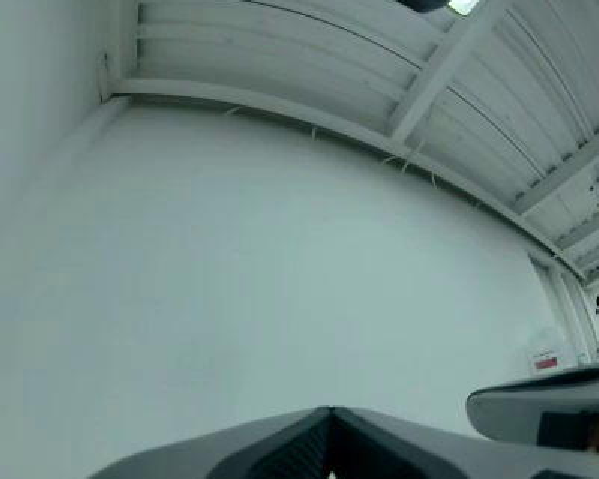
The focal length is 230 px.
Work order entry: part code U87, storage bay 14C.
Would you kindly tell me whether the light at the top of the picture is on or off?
The light at the top appears to be on, as it is glowing brightly.

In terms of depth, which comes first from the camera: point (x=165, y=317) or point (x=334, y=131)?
Of point (x=165, y=317) and point (x=334, y=131), the lower depth value goes to point (x=165, y=317).

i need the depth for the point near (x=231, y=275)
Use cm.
The z-distance from the camera to the point near (x=231, y=275) is 69.8 centimetres.

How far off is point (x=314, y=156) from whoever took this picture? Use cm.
Point (x=314, y=156) has a depth from the camera of 117.6 centimetres.

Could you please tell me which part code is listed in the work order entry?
The part code listed is U87.

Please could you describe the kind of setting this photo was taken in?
It appears to be an indoor space with an exposed, corrugated-style roof, rather like a workshop or warehouse.

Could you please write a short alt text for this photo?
An upward view of a plain, pale wall beneath a ribbed ceiling with beams, with parts of a gripper along the bottom edge.

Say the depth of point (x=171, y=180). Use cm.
The camera is separated from point (x=171, y=180) by 83.1 centimetres.

